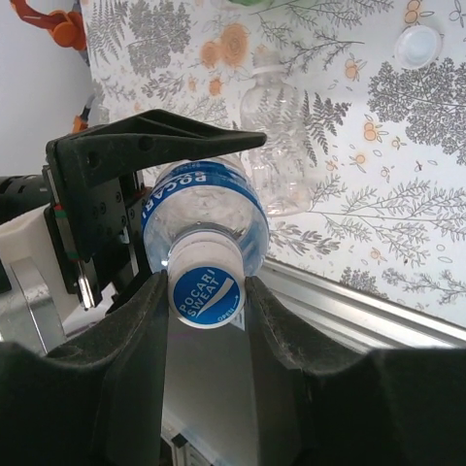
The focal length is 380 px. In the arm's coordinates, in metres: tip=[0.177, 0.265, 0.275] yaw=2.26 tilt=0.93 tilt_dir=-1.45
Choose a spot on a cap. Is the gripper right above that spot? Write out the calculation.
Cap: pixel (206, 297)
Where the gripper would land: (455, 168)
Offset right in the image ≈ 0.009 m (measured parallel to the ground, though from here the point appears left of the landing spot)
Offset up in the image ≈ 0.000 m
Image right, in the arm's axes = (cos(yaw), sin(yaw)) = (cos(2.26), sin(2.26)) = (-0.636, 0.772)
Image up, in the arm's axes = (-sin(yaw), cos(yaw)) = (-0.772, -0.636)
Move = offset right * image right + offset up * image up = 0.009 * (-0.636, 0.772) + 0.000 * (-0.772, -0.636) = (-0.006, 0.007) m
Target = tip + move = (0.177, 0.265) + (-0.006, 0.007) = (0.171, 0.272) m
Distance to move = sqrt((-0.006)^2 + 0.007^2) = 0.009 m
Lined up (within 0.02 m)? 0.009 < 0.02, so yes
